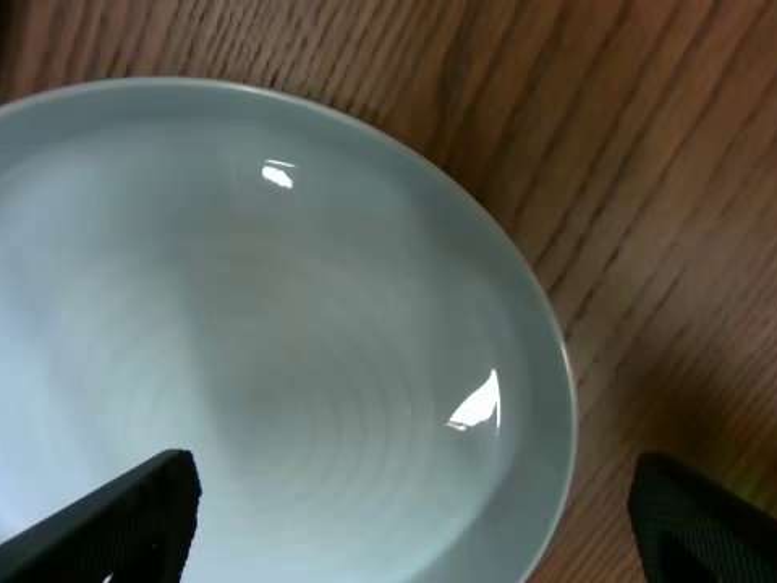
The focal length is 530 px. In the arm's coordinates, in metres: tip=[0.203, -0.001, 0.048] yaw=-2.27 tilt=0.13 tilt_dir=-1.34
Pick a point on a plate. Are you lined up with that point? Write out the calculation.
Plate: at (204, 277)
Where the gripper would land: (392, 347)
Error right in the picture ~ -0.050 m
Error up in the picture ~ 0.022 m
Picture right, in the arm's axes = (cos(yaw), sin(yaw)) = (cos(-2.27), sin(-2.27)) = (-0.644, -0.765)
Picture up, in the arm's axes = (-sin(yaw), cos(yaw)) = (0.765, -0.644)
Move = error right * picture right + error up * picture up = -0.050 * (-0.644, -0.765) + 0.022 * (0.765, -0.644) = (0.049, 0.024) m
Goal = tip + move = (0.203, -0.001) + (0.049, 0.024) = (0.252, 0.023) m
Length of the move = sqrt(0.049**2 + 0.024**2) = 0.055 m
Lined up (within 0.02 m)? 0.055 >= 0.02, so no
